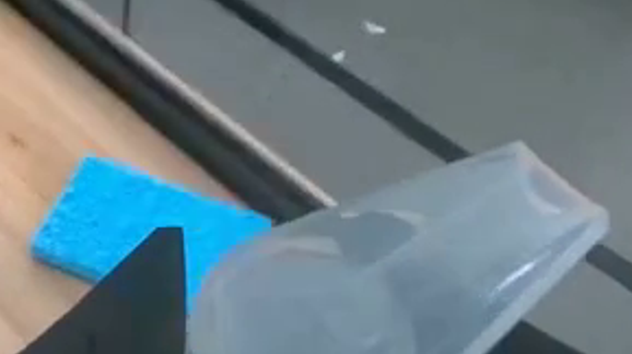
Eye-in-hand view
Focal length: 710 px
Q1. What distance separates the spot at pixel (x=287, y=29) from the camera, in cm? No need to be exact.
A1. ~183 centimetres

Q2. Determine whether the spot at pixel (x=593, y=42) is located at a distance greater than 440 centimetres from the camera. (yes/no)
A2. no

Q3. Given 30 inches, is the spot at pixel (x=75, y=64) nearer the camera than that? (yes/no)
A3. yes

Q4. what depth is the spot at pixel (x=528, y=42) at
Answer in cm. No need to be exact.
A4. ~203 centimetres

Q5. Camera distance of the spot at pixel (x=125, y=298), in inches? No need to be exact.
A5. ~3 inches

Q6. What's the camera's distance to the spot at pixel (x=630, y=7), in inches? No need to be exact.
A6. ~89 inches

